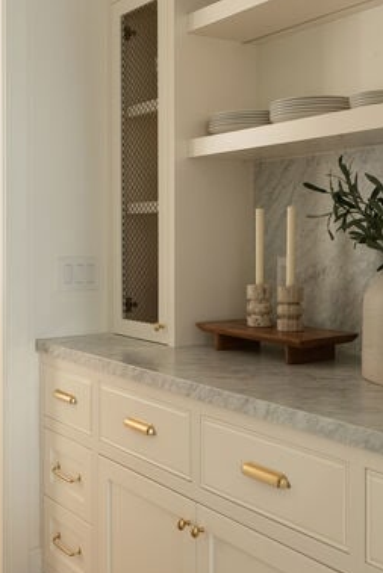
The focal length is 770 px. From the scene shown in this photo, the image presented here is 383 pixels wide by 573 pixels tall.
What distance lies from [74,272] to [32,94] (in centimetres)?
62

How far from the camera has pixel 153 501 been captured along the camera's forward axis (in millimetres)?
2006

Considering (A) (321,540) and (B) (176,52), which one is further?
(B) (176,52)

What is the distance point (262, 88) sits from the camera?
2.54 metres

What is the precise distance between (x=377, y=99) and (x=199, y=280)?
88cm

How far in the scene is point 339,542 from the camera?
58.2 inches

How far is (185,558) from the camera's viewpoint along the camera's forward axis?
190 cm

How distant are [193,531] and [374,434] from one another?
0.65 metres

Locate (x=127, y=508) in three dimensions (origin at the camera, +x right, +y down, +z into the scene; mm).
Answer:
(-171, 595, 2128)

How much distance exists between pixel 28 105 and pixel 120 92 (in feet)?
1.05

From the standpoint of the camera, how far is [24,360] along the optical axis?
256cm

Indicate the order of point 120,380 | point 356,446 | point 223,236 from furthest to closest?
1. point 223,236
2. point 120,380
3. point 356,446

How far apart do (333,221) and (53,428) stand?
1.11 metres

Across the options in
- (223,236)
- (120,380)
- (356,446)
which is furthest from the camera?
(223,236)

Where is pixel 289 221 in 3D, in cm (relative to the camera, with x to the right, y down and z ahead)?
(28, -18, 215)

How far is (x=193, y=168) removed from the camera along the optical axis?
8.00ft

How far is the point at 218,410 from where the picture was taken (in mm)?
1770

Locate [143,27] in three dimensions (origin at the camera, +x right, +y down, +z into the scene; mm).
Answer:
(-164, -875, 2524)

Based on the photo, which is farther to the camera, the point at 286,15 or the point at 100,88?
the point at 100,88

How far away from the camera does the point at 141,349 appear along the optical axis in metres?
2.36

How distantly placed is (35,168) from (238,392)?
47.2 inches

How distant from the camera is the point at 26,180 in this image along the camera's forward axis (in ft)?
8.24

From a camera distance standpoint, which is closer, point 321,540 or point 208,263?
point 321,540
